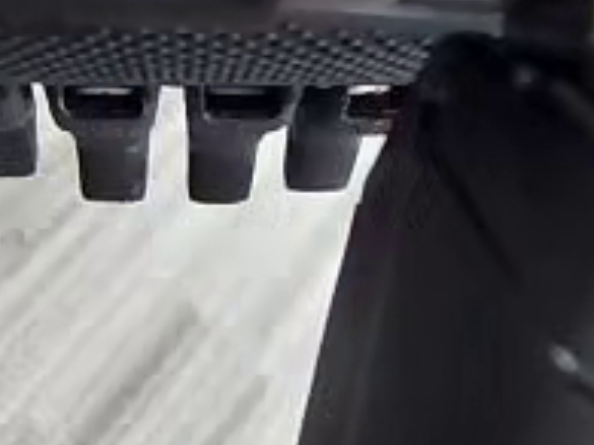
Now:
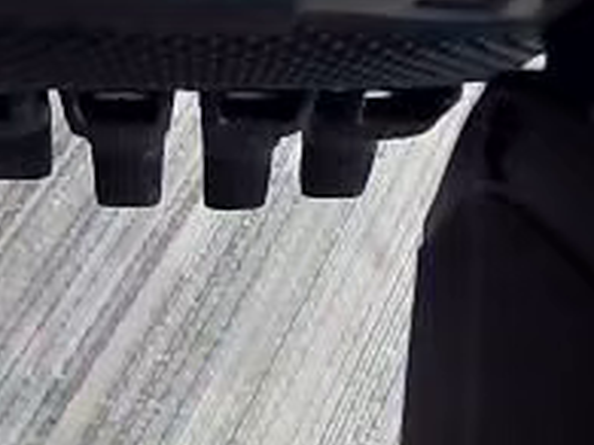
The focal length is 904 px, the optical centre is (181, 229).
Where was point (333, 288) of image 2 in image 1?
out of view
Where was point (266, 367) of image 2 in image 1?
out of view
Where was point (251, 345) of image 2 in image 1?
out of view
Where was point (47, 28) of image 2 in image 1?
on the gripper
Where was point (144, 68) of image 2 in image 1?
on the gripper
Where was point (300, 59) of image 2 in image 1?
on the gripper
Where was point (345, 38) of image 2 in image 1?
on the gripper
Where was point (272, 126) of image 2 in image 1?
on the gripper
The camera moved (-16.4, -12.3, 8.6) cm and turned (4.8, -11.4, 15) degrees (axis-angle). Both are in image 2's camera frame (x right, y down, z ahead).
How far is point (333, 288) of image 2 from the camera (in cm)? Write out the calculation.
In image 1: out of view, so can't triangulate
Estimated depth ≈ 65.0 cm
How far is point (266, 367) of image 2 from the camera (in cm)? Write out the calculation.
In image 1: out of view, so can't triangulate
Estimated depth ≈ 62.4 cm
